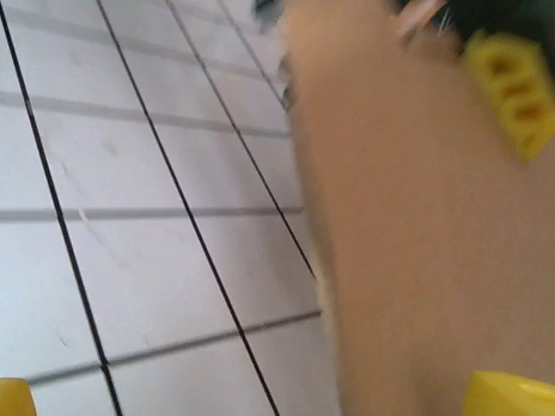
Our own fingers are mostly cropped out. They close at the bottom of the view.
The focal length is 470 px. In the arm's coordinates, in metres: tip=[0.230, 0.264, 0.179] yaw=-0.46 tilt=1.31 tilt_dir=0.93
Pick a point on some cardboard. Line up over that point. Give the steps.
Cardboard: pixel (439, 281)
Spot straight below the gripper: below the image
Gap right in the image ~ 0.051 m
Gap up in the image ~ 0.039 m
Image right, in the arm's axes = (cos(yaw), sin(yaw)) = (cos(-0.46), sin(-0.46)) = (0.896, -0.444)
Image up, in the arm's axes = (-sin(yaw), cos(yaw)) = (0.444, 0.896)
Move = gap right * image right + gap up * image up = 0.051 * (0.896, -0.444) + 0.039 * (0.444, 0.896) = (0.063, 0.012) m
Goal = tip + move = (0.230, 0.264) + (0.063, 0.012) = (0.293, 0.276) m
Length of the move = sqrt(0.063**2 + 0.012**2) = 0.064 m
Lined up already (within 0.02 m)? 0.064 >= 0.02, so no
